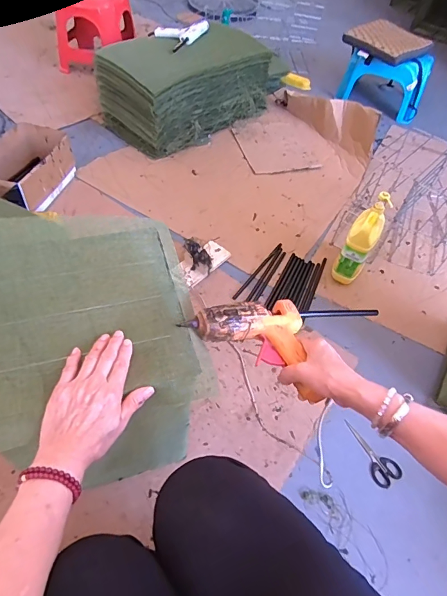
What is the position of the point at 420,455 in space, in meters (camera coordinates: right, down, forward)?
(0.213, 0.170, 0.427)

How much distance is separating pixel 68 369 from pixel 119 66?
3.994ft

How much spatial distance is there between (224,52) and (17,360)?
1.417 m

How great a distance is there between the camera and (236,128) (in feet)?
5.186

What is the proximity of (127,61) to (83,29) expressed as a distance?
710 millimetres

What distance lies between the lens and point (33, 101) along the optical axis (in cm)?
158.2

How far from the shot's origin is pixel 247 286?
112.0 cm

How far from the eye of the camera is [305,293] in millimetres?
1134

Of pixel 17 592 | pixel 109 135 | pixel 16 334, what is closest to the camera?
pixel 17 592

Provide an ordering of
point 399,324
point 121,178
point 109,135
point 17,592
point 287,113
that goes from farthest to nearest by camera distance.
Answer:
point 287,113 > point 109,135 > point 121,178 > point 399,324 > point 17,592

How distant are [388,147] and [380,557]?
1.351 metres

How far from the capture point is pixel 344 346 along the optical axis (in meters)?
1.026

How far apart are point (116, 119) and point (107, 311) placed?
117.6cm

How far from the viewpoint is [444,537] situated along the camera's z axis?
776mm

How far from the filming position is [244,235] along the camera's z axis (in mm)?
1228

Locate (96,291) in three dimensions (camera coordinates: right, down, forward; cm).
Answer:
(-17.9, -0.9, 55.5)

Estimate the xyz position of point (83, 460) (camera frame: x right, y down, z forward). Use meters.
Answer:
(-0.143, 0.166, 0.405)

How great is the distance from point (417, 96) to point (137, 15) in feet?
5.069

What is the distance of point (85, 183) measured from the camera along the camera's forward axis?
4.262 ft

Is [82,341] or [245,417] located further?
[245,417]

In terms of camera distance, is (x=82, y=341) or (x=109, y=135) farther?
(x=109, y=135)

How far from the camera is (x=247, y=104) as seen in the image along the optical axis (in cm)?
152.3

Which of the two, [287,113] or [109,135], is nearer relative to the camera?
[109,135]
